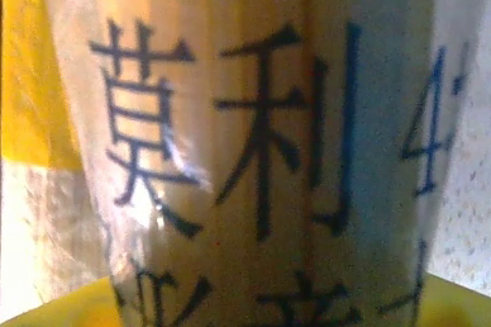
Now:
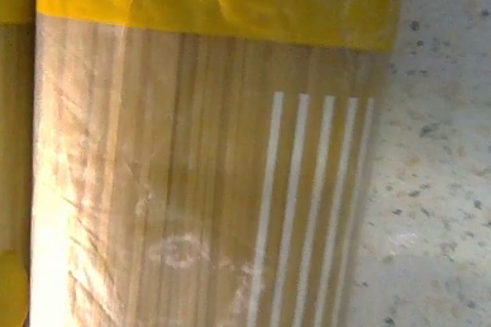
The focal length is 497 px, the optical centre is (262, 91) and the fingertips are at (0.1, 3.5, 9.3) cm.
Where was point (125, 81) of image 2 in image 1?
[46, 198]
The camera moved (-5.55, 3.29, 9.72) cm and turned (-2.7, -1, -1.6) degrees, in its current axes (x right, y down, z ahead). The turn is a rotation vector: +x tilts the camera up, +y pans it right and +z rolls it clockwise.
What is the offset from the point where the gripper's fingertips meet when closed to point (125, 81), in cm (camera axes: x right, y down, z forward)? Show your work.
Same point in image 1: (46, 198)
Lens distortion: small
With the camera's turn undone = (46, 198) rotated by (2.7, 1, 1.6) degrees = (56, 167)
Disparity in y = 167 - 81 = 86 px
Pixels from centre = 167 - 91 = 76 px
Depth = (focal length * move down - pixels from centre * move ahead) / disparity = (497 * 3.29 - 76 * 9.72) / 86 = (1635.13 - 738.72) / 86 = 896.41 / 86 = 10.4 cm
Right of the camera = (x - centre x) * depth / focal length = (125 - 262) * 10.4 / 497 = -2.9 cm
Down from the camera = (y - centre y) * depth / focal length = (81 - 91) * 10.4 / 497 = -0.2 cm
Offset = (right, down, depth) - fingertips = (-2.9, -0.2, 10.4) - (0.1, 3.5, 9.3) = (-3.0, -3.7, 1.1) cm
If I closed now, would that point be between the fingertips? no
